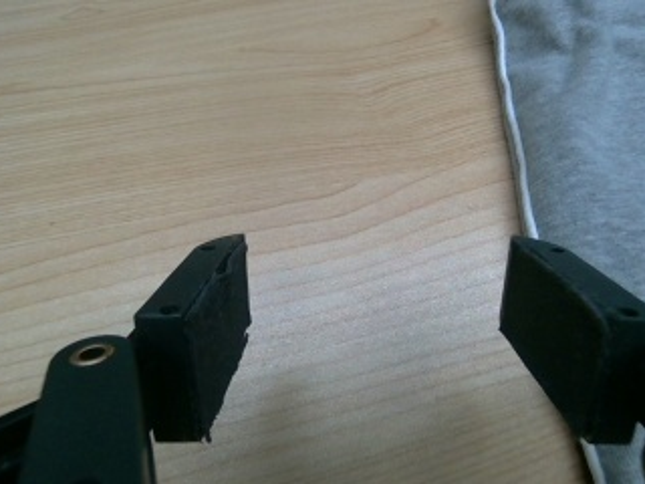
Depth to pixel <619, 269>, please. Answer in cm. About 12.2 cm.
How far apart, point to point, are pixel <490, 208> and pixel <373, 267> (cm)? Somewhere around 4.7 cm.
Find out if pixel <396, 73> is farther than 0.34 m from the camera nope
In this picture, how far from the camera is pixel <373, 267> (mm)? 140 mm or so.
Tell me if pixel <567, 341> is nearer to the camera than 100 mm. yep
